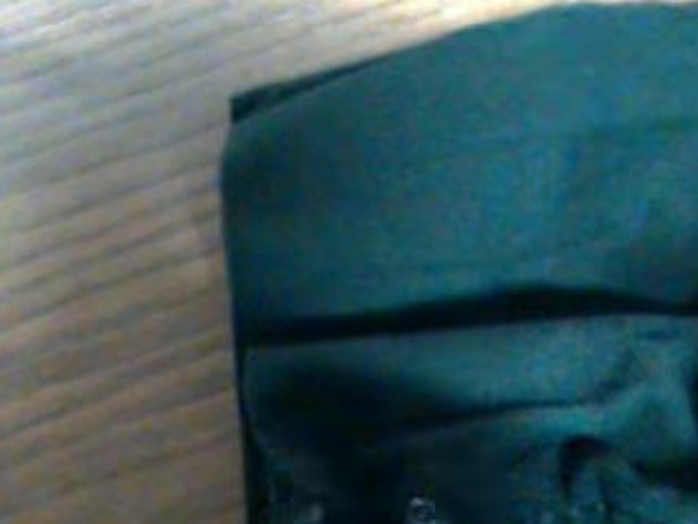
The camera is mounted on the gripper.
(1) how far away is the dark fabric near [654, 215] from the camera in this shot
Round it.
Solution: The depth is 0.13 m.
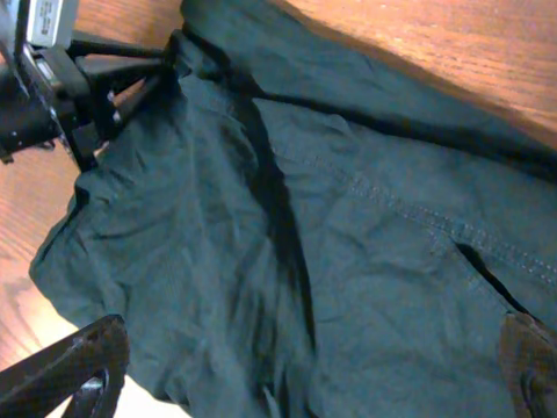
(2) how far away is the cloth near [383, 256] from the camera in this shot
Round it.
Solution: The depth is 0.25 m.
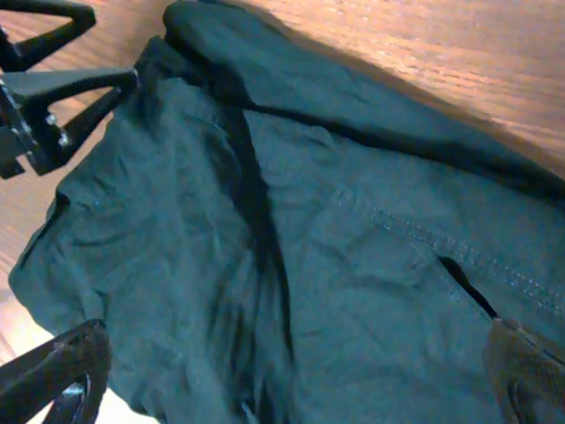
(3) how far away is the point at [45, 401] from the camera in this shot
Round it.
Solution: The depth is 0.07 m.
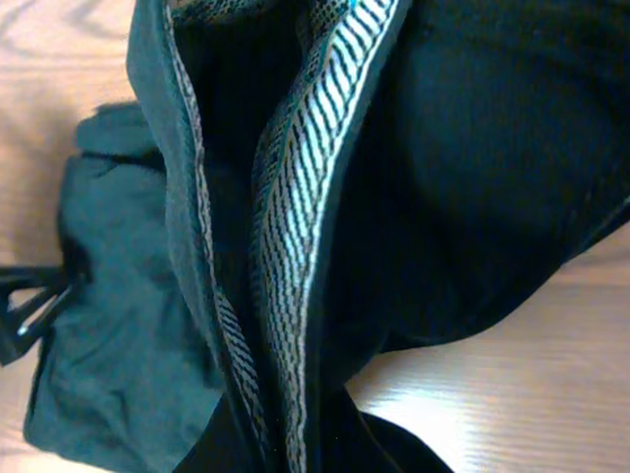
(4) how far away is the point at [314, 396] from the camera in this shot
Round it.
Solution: The depth is 0.08 m.
